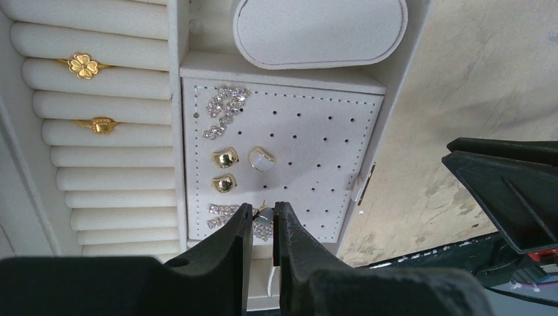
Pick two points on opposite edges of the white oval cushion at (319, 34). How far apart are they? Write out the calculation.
Physical size ≈ 7.0 cm
Endpoints: (233, 34), (402, 34)
Apparent size = 402 - 233 = 169 px
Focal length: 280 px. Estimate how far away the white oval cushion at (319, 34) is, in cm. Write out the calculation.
Depth = focal length * physical size / apparent size = 280 * 7.0 / 169 = 11.6 cm
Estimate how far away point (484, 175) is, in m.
0.19
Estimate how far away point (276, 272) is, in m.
0.21
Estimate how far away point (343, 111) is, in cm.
14.2
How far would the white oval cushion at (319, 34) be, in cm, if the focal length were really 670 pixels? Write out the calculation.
Depth = focal length * physical size / apparent size = 670 * 7.0 / 169 = 27.8 cm
